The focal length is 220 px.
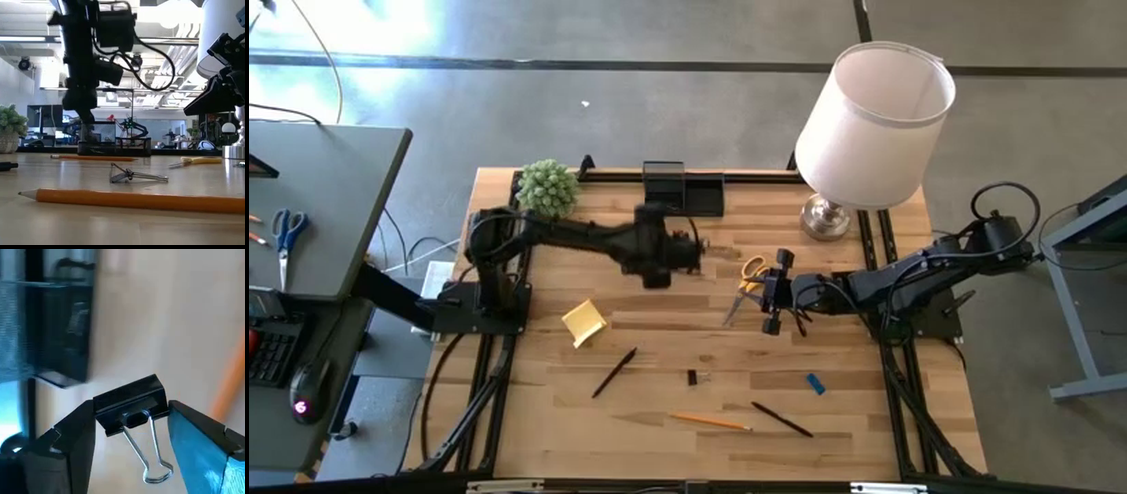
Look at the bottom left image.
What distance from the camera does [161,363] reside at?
0.201 meters

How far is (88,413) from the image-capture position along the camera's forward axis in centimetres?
8.7

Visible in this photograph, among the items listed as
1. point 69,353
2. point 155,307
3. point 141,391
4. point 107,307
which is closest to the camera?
point 141,391

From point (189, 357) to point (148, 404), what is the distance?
99 millimetres

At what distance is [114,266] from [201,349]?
0.115 m

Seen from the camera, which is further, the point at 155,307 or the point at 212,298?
the point at 155,307

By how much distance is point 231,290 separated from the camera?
158 mm

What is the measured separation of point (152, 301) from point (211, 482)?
6.25 inches

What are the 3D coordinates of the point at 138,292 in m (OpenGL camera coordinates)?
(0.014, 0.073, -0.203)

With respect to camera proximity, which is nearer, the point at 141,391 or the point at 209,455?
the point at 209,455

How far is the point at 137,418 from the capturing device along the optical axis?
0.104 metres

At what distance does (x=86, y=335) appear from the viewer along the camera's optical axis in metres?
0.246

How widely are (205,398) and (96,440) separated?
0.151m

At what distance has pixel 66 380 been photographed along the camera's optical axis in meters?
0.268

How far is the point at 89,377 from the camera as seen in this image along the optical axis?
262 millimetres

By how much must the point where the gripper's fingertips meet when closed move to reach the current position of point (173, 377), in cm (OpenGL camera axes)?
(3.8, 1.4, -8.7)

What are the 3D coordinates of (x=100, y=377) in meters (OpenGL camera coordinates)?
(-0.025, -0.007, -0.251)

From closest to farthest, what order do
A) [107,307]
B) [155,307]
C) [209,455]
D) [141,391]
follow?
[209,455]
[141,391]
[155,307]
[107,307]

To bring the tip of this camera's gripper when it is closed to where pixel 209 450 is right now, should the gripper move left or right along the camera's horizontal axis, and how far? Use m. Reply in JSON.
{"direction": "right", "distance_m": 0.021}

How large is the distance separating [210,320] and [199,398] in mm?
64

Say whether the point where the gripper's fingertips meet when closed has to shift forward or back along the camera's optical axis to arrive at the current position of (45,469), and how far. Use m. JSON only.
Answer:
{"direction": "back", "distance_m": 0.066}

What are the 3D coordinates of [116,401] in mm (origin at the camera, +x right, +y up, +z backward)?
(-3, -13, -100)

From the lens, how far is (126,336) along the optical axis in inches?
8.62

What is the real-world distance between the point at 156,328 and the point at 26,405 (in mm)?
238

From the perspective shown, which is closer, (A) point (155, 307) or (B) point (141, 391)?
(B) point (141, 391)

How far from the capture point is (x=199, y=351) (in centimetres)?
18.0

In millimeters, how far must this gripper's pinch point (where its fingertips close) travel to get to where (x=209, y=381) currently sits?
94
